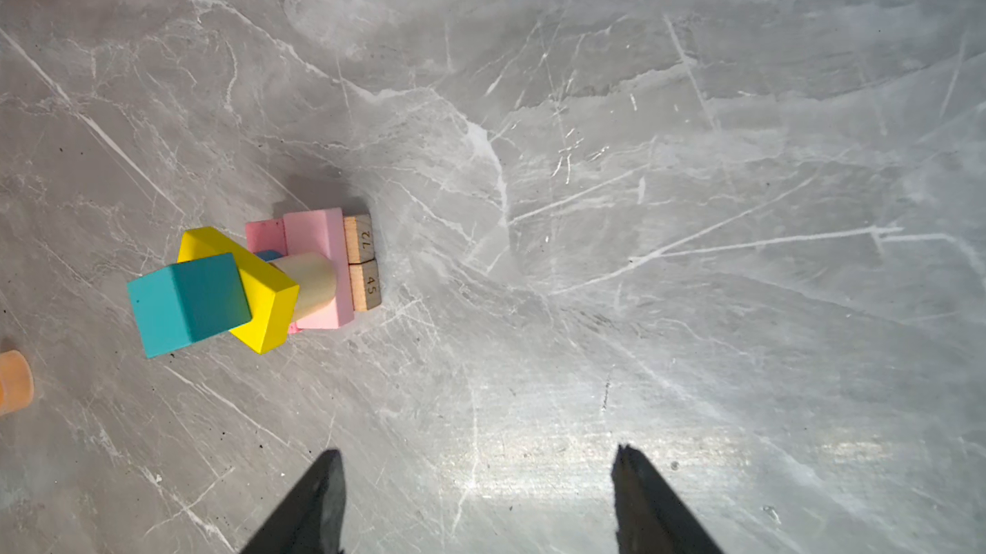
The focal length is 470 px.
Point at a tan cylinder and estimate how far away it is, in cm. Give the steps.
Pixel: (309, 268)
Endpoints: (297, 255), (320, 309)
Size in pixels = √((320 − 297)² + (309 − 255)²) = 59 px
Real size ≈ 2.8 cm
Depth = focal length × real size ÷ size in pixels = 470 × 2.8 ÷ 59 = 22.3 cm
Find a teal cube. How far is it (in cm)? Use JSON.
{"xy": [189, 300], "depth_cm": 18.4}
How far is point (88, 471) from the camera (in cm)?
40.7
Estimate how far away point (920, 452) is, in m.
0.180
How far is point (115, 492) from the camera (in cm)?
39.4
